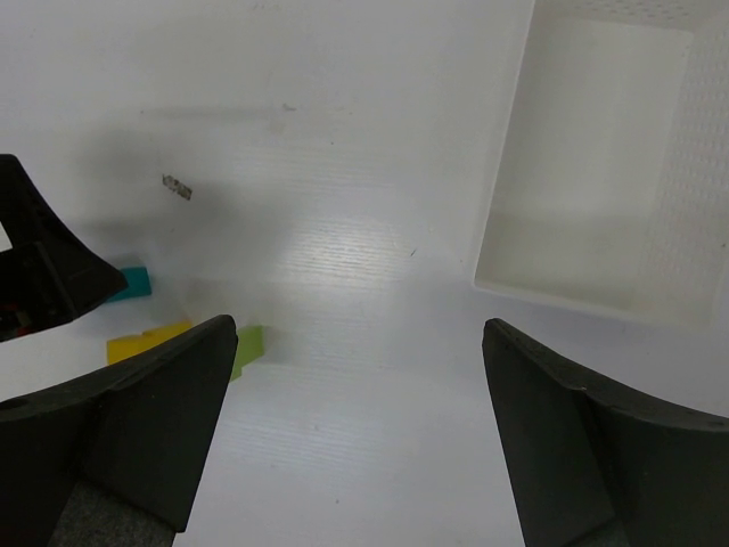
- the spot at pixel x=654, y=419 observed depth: 0.066 metres
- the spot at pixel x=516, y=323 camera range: 0.331 metres
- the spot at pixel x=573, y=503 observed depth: 0.081 metres
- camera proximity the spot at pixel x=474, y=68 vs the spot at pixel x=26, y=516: the spot at pixel x=26, y=516
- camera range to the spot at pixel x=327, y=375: 0.358 metres
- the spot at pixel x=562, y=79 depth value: 0.318 metres
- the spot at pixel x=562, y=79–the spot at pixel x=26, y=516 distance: 0.358 metres
